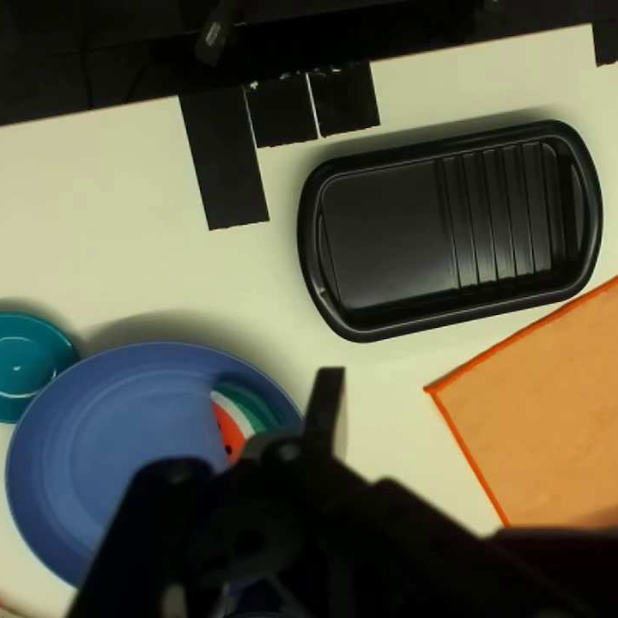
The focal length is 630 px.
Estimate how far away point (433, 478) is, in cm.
60.9
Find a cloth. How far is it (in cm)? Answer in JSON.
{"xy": [584, 412], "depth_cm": 61.2}
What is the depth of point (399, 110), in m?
0.511
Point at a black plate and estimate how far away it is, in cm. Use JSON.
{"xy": [450, 229], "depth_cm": 54.3}
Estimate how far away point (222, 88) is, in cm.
48.7
